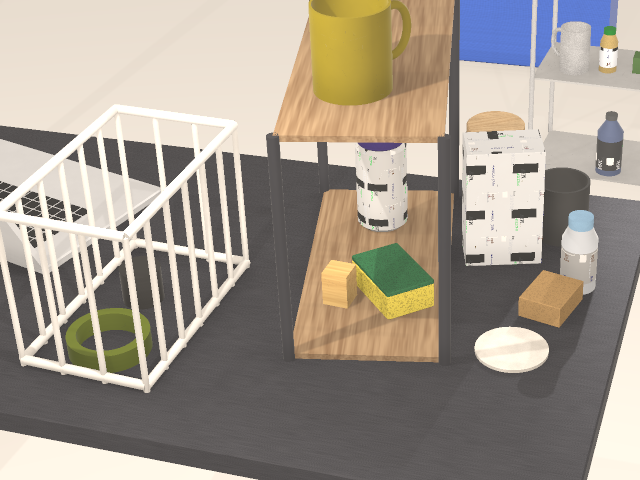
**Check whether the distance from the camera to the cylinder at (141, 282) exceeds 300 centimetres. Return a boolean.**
false

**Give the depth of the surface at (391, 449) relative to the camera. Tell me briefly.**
145 centimetres.

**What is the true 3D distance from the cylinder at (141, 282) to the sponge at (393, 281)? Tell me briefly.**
Estimated: 31 centimetres.

